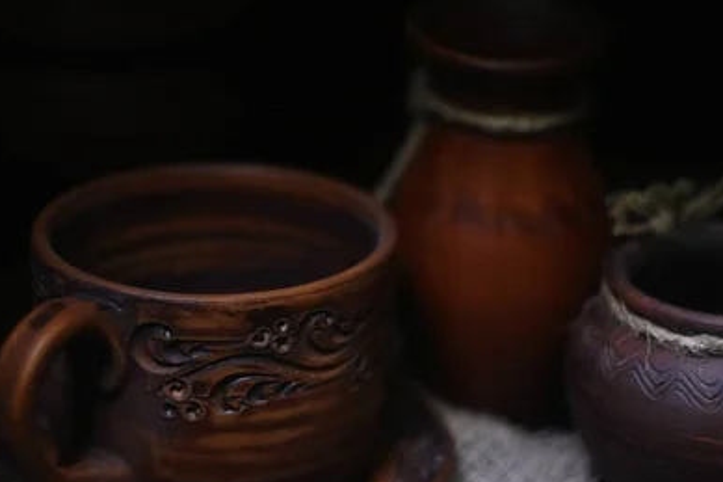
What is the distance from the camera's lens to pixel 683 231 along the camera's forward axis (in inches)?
28.5

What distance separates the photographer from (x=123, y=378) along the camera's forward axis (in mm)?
620

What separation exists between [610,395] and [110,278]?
229 mm

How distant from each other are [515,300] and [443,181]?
0.07 m

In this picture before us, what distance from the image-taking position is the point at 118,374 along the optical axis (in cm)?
62

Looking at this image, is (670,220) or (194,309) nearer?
(194,309)

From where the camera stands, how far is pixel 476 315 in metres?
0.75

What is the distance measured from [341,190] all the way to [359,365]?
0.33ft

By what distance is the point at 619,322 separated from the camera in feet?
2.20

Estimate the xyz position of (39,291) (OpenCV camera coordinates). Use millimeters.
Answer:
(-132, 21, 648)

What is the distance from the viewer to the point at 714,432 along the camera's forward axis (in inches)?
24.9

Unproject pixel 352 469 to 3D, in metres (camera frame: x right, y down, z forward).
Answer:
(0.00, 0.10, 0.67)

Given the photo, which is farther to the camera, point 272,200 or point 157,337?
point 272,200

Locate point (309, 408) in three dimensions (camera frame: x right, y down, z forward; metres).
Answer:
(-0.02, 0.07, 0.63)

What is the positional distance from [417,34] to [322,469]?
0.22 m

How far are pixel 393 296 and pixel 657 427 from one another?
0.40 feet

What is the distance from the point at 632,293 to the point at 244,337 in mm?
167

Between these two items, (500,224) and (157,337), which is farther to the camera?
(500,224)

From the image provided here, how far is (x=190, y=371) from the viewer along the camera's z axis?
61cm

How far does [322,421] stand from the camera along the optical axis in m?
0.64

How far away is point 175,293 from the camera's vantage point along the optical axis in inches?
26.4
